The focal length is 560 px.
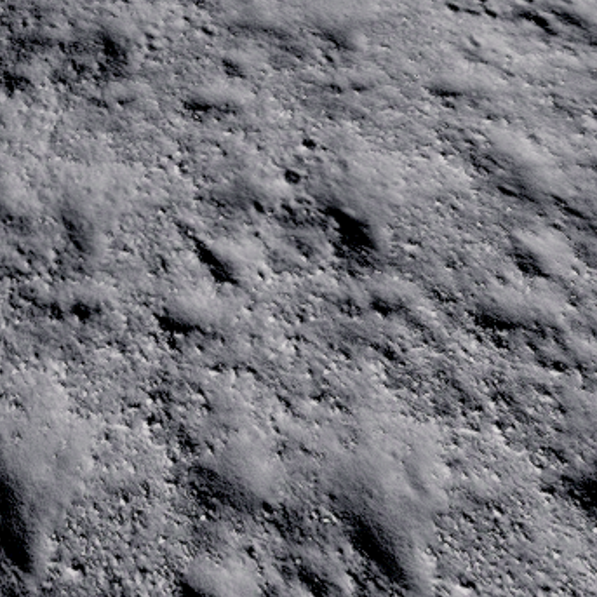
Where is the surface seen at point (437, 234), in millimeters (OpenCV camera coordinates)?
(1891, -938, 8084)

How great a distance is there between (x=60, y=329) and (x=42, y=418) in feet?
4.01

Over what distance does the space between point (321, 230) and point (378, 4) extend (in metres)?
5.18

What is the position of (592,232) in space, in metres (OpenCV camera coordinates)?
(3.92, -0.94, 8.09)

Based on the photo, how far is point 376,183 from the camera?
8.51 metres

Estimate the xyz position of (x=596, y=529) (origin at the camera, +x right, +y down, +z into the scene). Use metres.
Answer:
(3.00, 2.35, 6.39)

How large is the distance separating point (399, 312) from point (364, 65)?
186 inches

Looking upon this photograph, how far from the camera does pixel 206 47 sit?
32.5 ft

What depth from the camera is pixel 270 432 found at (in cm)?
681

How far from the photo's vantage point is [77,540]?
20.5ft

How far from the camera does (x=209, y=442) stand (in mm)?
6744

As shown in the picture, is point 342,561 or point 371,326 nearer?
point 342,561

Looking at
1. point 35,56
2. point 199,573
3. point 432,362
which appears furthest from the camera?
point 35,56

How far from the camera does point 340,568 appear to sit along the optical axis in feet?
20.3

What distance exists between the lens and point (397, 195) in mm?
8403

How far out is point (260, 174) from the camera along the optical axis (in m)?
8.60

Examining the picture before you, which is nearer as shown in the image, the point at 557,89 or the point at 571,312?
the point at 571,312

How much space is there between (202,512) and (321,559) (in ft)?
4.49

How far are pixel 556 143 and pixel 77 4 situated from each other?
9.32m

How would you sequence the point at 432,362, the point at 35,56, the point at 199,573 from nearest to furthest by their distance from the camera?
the point at 199,573
the point at 432,362
the point at 35,56

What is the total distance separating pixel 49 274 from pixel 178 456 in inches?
132

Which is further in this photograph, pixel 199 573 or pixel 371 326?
pixel 371 326

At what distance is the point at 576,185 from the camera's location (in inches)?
333
